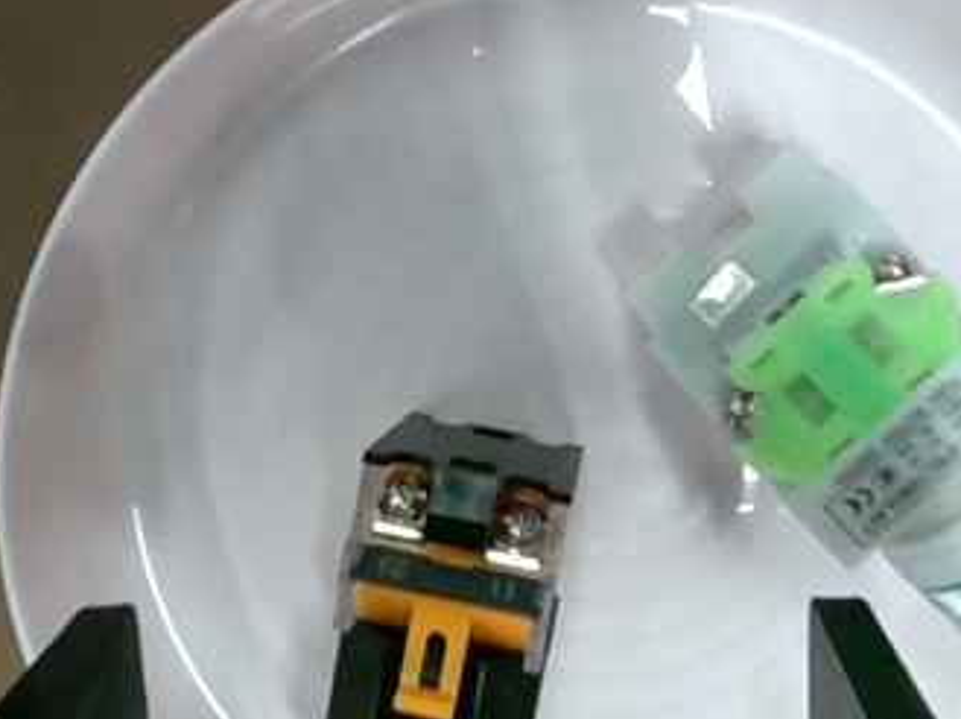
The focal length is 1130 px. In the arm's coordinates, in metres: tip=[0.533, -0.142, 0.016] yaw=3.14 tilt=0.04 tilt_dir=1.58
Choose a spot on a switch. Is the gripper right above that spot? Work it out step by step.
Switch: at (451, 600)
Spot straight below the gripper: (476, 620)
Offset right in the image ≈ -0.002 m
Offset up in the image ≈ 0.010 m
Image right, in the arm's axes = (cos(yaw), sin(yaw)) = (cos(3.14), sin(3.14)) = (-1.000, 0.002)
Image up, in the arm's axes = (-sin(yaw), cos(yaw)) = (-0.002, -1.000)
Move = offset right * image right + offset up * image up = -0.002 * (-1.000, 0.002) + 0.010 * (-0.002, -1.000) = (0.002, -0.010) m
Goal = tip + move = (0.533, -0.142) + (0.002, -0.010) = (0.535, -0.152) m
Length of the move = sqrt(0.002^2 + (-0.010)^2) = 0.010 m
Lined up (within 0.02 m)? 0.010 < 0.02, so yes
